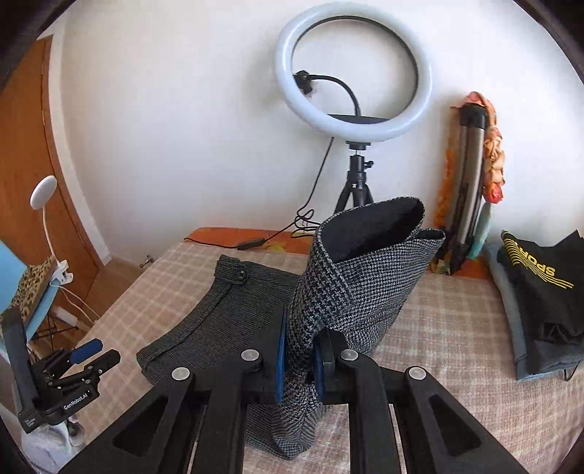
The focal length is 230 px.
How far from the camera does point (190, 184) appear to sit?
0.573 meters

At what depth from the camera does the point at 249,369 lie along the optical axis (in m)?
0.067

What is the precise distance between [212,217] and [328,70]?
1.607 feet

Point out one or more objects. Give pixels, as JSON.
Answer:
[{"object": "round white ring light", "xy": [352, 78]}]

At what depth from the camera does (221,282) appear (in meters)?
0.359

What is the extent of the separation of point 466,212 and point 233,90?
49.6 cm

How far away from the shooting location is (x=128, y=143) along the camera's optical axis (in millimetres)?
567

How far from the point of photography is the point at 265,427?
0.175 metres

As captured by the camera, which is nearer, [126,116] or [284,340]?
[284,340]

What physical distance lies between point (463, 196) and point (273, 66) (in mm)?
360

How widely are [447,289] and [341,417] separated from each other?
273 mm

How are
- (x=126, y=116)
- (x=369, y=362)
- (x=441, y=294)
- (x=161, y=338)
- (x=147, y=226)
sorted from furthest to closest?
(x=147, y=226)
(x=126, y=116)
(x=441, y=294)
(x=161, y=338)
(x=369, y=362)

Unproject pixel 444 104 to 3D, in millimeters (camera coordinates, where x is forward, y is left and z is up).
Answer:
(248, -248, 245)

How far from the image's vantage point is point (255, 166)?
0.469m

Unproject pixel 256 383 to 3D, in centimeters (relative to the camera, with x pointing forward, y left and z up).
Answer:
(6.3, 1.2, -4.2)

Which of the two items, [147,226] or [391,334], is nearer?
[391,334]

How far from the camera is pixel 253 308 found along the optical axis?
31.9cm

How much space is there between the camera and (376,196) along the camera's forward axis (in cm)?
40.5
